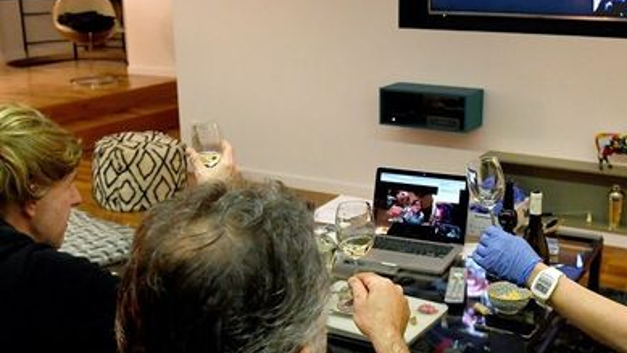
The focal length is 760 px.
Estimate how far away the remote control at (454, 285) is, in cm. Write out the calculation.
Edges: (456, 266), (454, 304)
Physical size across the line of sight ≈ 10.7 cm
Apparent size = √((456 - 454)² + (304 - 266)²) = 38 px
Depth = focal length · physical size / apparent size = 760 · 10.7 / 38 = 214.0 cm
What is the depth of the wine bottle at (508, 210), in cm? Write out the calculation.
Edges: (514, 184), (503, 230)
Physical size across the line of sight ≈ 14.6 cm
Apparent size = √((514 - 503)² + (230 - 184)²) = 47 px
Depth = focal length · physical size / apparent size = 760 · 14.6 / 47 = 236.1 cm
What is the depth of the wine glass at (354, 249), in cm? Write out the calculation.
Edges: (350, 199), (350, 313)
Physical size across the line of sight ≈ 29.4 cm
Apparent size = 313 - 199 = 114 px
Depth = focal length · physical size / apparent size = 760 · 29.4 / 114 = 196.0 cm
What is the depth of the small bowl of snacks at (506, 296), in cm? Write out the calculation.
Edges: (486, 297), (531, 297)
Physical size across the line of sight ≈ 12.0 cm
Apparent size = 531 - 486 = 45 px
Depth = focal length · physical size / apparent size = 760 · 12.0 / 45 = 202.7 cm
